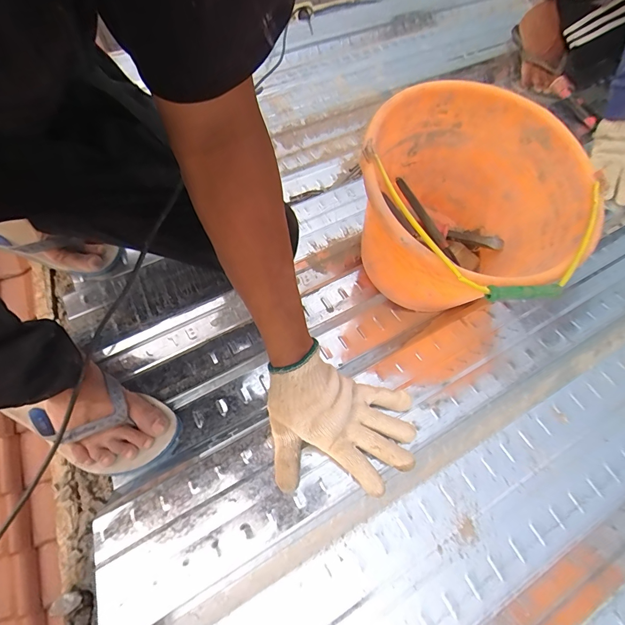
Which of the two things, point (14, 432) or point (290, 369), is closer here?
point (290, 369)

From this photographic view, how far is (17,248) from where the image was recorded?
587mm

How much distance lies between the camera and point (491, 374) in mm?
478

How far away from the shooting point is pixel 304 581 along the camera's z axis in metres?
0.409

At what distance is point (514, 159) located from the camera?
537mm

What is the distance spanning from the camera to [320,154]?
80.4 centimetres

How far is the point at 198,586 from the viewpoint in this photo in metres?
0.367

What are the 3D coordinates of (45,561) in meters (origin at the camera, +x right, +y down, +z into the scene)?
(-1.256, 1.171, 1.678)

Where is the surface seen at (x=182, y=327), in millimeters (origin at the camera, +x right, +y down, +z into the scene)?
(-204, 23, 559)

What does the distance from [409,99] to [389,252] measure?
20.8cm

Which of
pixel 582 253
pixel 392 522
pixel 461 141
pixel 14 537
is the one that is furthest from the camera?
pixel 14 537

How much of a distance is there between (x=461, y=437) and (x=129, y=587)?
1.344 ft

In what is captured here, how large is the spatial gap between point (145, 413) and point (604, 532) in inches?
23.38

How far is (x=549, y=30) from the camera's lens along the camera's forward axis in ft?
2.880

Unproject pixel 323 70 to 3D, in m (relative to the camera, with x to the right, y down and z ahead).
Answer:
(0.033, -0.689, 1.013)

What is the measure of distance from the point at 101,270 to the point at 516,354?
687 mm

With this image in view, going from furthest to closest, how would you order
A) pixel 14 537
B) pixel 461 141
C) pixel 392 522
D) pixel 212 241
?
pixel 14 537, pixel 461 141, pixel 392 522, pixel 212 241

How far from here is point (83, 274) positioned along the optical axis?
0.630m

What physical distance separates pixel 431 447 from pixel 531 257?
0.294 meters

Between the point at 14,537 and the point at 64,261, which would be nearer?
the point at 64,261

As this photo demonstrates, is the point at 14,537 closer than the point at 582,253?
No

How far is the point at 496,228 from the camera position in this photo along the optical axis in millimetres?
607

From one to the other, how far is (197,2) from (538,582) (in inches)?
24.58
